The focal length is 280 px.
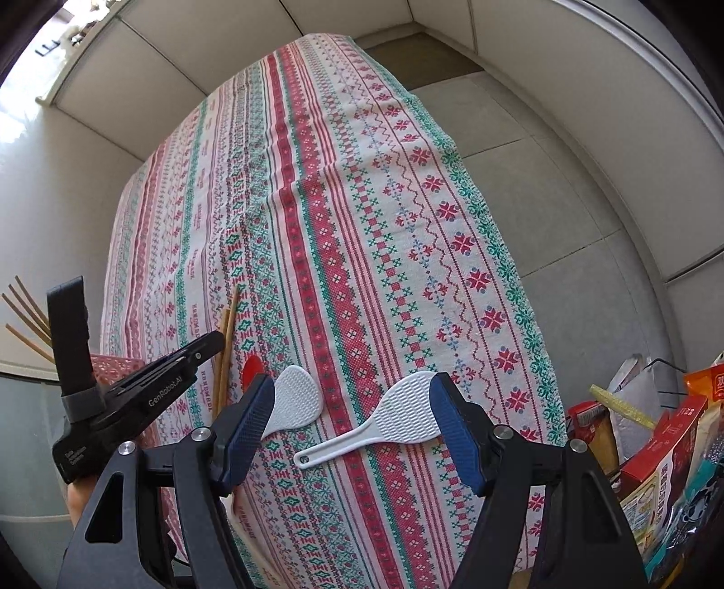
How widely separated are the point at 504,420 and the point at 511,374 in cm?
3.2

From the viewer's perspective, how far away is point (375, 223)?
21.4 centimetres

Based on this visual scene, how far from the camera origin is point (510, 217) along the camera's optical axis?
0.481 metres

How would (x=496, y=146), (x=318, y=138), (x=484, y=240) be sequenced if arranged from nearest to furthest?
(x=484, y=240) < (x=318, y=138) < (x=496, y=146)

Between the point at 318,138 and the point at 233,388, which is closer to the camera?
the point at 233,388

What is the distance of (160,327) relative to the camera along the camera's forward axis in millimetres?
286

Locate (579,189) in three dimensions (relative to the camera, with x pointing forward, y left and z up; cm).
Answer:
(42.9, -51.1, 26.3)

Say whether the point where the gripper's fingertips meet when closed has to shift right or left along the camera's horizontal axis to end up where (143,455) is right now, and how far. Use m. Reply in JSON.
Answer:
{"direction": "left", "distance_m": 0.069}

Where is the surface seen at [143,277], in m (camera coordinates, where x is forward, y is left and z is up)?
(0.333, 0.320, 0.043)

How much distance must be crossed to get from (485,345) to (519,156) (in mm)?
573

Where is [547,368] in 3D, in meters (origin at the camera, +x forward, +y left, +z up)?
(0.155, -0.134, -0.043)

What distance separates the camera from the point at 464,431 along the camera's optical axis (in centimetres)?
7.6

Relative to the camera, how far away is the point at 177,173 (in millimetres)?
359

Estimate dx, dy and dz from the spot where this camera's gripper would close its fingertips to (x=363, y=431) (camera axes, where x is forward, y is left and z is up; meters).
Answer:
(0.054, -0.006, -0.052)

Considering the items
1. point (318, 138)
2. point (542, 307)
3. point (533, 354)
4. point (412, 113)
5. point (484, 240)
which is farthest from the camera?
point (542, 307)

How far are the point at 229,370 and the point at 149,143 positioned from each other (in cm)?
113.9

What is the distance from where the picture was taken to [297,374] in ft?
0.690

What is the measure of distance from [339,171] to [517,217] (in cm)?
43.1

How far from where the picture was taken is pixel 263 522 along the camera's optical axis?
19.9 centimetres

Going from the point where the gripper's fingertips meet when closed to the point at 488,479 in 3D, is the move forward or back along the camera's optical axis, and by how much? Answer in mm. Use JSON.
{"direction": "back", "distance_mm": 72}

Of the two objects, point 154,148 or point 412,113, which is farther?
point 154,148

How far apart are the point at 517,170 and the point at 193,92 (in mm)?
1066

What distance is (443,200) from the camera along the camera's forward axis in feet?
0.647

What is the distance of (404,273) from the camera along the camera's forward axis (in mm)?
199

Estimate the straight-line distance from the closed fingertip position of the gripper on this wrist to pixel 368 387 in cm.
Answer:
6.9

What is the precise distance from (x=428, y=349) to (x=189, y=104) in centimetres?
113.9

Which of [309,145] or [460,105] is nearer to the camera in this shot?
[309,145]
